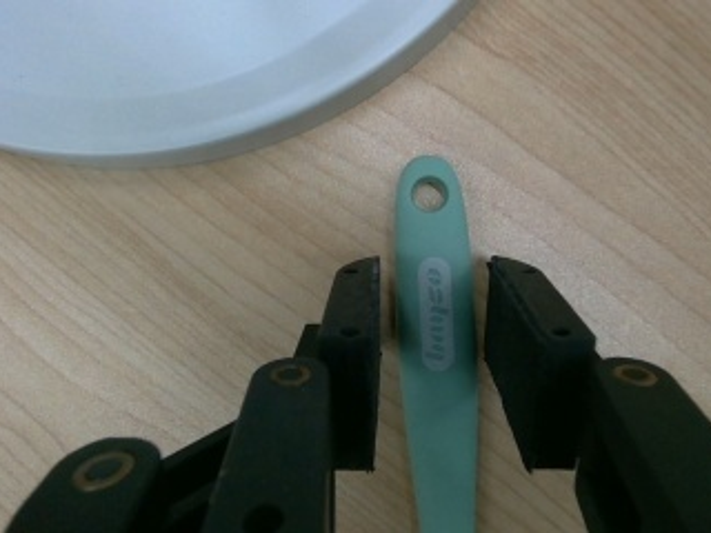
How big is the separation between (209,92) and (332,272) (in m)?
0.047

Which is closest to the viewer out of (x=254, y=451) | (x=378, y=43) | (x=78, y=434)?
(x=254, y=451)

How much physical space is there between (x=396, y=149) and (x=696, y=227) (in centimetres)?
7.2

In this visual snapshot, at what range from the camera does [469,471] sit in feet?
0.348

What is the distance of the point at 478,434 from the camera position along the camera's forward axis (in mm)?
112

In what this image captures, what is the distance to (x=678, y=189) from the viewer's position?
0.345 feet

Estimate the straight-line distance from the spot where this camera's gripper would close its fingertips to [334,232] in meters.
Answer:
0.028

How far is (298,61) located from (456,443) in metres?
0.090

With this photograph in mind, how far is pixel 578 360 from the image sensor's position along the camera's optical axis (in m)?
0.068

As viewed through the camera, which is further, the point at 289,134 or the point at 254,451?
the point at 289,134

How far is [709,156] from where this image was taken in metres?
0.104

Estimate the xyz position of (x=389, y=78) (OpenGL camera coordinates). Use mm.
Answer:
(8, 42, -109)

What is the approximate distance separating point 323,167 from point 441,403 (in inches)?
2.36

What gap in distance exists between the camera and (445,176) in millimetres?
107

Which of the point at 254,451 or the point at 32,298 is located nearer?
the point at 254,451

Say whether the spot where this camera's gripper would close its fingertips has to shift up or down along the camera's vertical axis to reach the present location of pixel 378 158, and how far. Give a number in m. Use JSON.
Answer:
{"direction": "up", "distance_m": 0.034}

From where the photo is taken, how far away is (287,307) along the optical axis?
0.115 meters

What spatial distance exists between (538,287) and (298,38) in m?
0.071

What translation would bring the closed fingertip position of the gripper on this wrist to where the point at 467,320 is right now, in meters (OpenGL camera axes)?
(0.004, -0.002, 0.018)

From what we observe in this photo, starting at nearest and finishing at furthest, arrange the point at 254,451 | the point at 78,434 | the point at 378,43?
the point at 254,451, the point at 378,43, the point at 78,434

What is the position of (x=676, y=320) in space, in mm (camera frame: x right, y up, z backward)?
(75, -13, -106)

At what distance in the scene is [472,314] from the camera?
0.315 feet

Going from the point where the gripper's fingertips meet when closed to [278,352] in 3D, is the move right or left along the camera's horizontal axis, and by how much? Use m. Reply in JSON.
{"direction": "left", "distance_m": 0.036}

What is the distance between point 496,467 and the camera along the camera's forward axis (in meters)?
0.111

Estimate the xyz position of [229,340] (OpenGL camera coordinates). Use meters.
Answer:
(-0.030, -0.018, -0.117)

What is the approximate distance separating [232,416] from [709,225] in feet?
0.396

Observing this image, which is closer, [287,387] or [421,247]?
[287,387]
